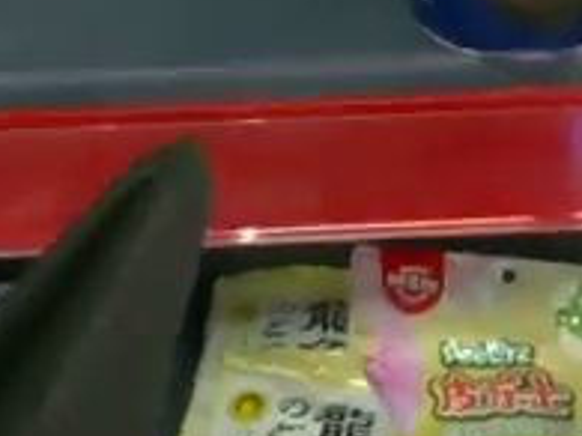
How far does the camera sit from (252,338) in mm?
710

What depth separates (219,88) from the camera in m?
0.27

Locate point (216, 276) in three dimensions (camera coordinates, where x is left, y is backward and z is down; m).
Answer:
(0.051, -0.767, 0.044)

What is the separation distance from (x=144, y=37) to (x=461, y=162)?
9.6 cm

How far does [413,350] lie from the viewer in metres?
0.52

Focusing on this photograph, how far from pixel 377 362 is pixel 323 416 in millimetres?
132

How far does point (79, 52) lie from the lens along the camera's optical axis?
28.9 centimetres

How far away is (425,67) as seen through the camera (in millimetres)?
257

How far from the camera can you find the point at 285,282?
29.51 inches

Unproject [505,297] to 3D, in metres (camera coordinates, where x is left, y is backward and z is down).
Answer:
(-0.111, -0.497, 0.042)

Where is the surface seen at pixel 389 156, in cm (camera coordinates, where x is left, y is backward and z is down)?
(-2.7, -26.3, -1.6)

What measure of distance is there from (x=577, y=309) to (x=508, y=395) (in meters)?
0.06

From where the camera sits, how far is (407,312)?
520mm

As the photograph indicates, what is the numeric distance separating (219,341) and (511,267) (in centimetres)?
27.7

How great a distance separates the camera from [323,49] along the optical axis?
270 millimetres

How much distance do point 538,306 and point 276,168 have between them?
26.3 cm

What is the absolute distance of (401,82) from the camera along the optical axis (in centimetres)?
25.8

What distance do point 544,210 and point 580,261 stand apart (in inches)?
10.42
